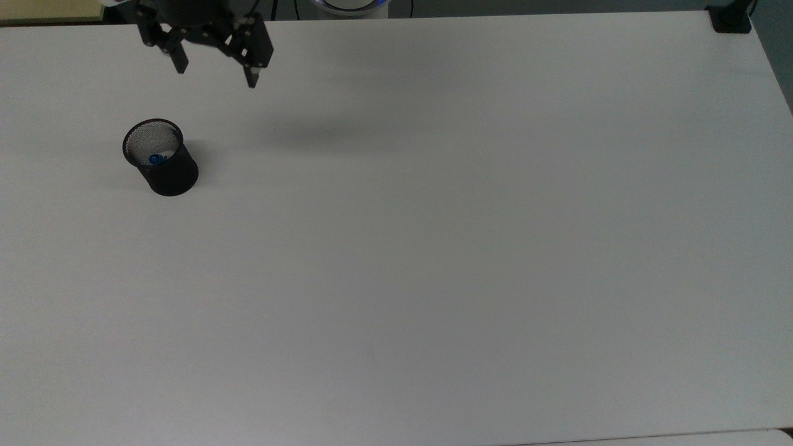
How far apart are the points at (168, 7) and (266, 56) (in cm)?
12.1
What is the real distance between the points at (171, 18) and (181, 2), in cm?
2.9
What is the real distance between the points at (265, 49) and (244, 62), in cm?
2.9
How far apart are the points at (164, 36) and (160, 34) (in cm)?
0.5
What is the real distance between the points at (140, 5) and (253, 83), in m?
0.14
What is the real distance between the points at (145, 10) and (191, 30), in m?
0.05
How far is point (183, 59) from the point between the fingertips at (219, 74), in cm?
4.5
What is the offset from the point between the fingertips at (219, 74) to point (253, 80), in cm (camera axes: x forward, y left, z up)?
-1.3, -4.7, -1.2
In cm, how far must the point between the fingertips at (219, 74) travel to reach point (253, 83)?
5.1
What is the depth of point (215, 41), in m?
0.61
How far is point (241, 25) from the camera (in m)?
0.60
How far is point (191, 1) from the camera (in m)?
0.55
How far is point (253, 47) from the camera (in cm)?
61.9
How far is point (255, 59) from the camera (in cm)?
63.7
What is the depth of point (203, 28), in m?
0.60
